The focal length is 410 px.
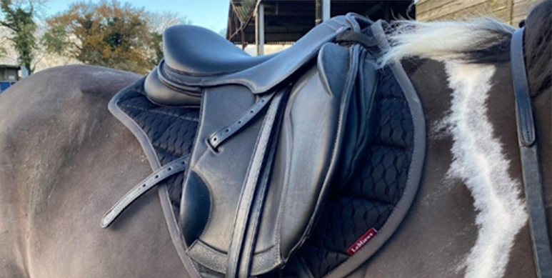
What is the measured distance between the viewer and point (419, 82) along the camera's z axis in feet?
2.46

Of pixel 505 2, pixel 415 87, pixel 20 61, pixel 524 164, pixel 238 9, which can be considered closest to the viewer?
pixel 524 164

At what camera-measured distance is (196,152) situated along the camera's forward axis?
849 mm

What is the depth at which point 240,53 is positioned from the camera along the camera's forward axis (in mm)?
1265

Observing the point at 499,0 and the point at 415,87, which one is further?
the point at 499,0

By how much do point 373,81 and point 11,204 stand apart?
1063 millimetres

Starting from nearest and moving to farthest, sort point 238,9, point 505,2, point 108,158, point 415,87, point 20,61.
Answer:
point 415,87 < point 108,158 < point 505,2 < point 238,9 < point 20,61

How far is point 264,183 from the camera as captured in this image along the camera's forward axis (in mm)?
757

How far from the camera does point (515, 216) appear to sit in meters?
0.58

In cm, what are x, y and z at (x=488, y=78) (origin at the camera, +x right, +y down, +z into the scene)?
(35, -10, 69)

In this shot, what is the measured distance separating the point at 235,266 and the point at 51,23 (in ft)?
84.3

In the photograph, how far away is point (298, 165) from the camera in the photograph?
2.31 feet

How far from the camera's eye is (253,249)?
29.0 inches

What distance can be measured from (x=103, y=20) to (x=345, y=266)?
24823 mm

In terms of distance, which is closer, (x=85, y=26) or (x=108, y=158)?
(x=108, y=158)

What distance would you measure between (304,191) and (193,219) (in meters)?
0.24

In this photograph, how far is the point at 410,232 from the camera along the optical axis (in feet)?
2.09

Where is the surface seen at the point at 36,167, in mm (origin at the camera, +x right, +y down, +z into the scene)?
(-665, 79, 1153)

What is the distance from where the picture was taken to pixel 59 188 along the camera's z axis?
1101 millimetres

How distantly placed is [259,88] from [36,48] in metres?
23.5

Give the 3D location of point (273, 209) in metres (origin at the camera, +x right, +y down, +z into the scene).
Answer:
(-0.01, 0.12, 0.74)

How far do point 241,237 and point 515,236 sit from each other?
0.43 m
